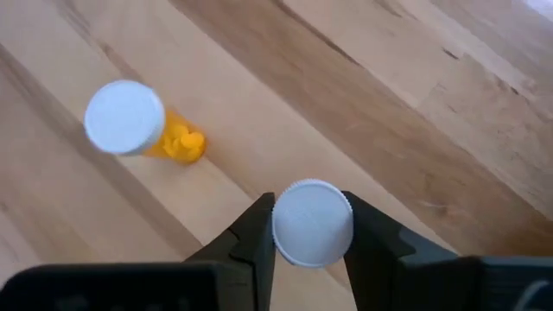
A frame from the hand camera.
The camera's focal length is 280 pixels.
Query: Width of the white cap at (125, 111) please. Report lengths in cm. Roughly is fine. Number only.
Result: 3
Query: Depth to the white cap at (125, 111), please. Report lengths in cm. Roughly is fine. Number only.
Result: 10
